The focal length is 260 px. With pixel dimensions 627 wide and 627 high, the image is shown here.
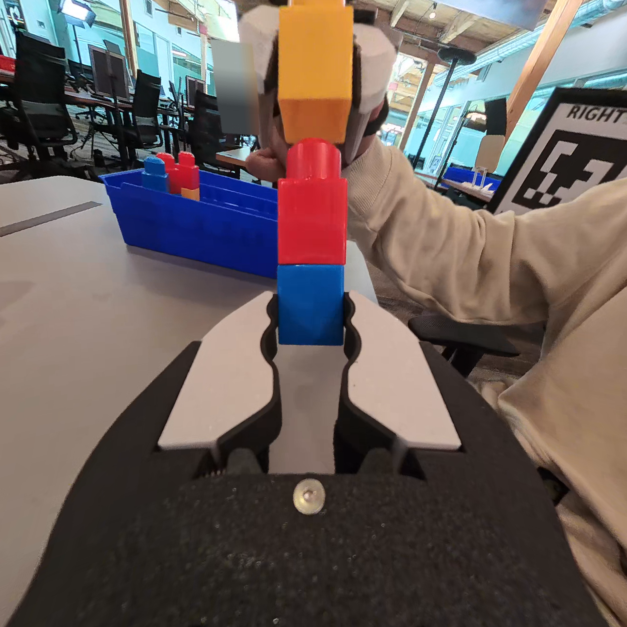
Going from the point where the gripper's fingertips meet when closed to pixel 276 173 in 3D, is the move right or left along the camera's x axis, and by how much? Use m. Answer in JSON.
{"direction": "left", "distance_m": 0.028}

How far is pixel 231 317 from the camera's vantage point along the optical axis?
0.105 metres

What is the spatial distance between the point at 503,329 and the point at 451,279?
1.886 meters

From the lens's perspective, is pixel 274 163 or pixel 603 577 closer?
pixel 274 163

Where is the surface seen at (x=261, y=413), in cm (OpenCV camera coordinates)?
(-1.4, 2.6, 6.8)

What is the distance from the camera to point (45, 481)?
0.559 feet

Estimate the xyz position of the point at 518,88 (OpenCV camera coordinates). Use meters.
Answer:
(2.401, -2.642, 3.082)

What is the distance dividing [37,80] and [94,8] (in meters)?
5.208

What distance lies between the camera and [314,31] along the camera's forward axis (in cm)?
11.2

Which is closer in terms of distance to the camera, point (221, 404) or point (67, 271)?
point (221, 404)

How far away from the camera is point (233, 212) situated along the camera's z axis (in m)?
0.384

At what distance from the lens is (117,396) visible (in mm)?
227

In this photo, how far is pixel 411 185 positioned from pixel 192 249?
340mm

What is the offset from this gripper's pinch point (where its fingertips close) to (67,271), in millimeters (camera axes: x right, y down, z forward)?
(-325, -46, 206)

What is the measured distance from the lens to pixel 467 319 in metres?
0.406

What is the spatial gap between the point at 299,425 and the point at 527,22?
5022 mm

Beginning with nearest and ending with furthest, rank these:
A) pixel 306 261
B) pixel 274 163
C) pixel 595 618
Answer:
pixel 595 618
pixel 306 261
pixel 274 163

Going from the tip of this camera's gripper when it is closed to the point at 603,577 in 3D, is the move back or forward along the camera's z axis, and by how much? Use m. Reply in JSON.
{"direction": "forward", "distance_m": 0.121}

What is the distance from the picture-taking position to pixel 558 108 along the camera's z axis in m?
0.555

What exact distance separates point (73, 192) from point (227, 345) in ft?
2.414

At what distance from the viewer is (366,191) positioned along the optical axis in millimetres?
285

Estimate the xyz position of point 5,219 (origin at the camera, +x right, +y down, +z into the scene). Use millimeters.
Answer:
(-490, -150, 419)

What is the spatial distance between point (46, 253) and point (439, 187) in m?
3.225

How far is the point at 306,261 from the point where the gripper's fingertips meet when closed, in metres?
0.026

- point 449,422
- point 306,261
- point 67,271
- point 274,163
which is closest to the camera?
point 449,422

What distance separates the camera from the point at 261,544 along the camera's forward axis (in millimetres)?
43

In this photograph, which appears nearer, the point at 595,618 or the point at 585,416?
the point at 595,618
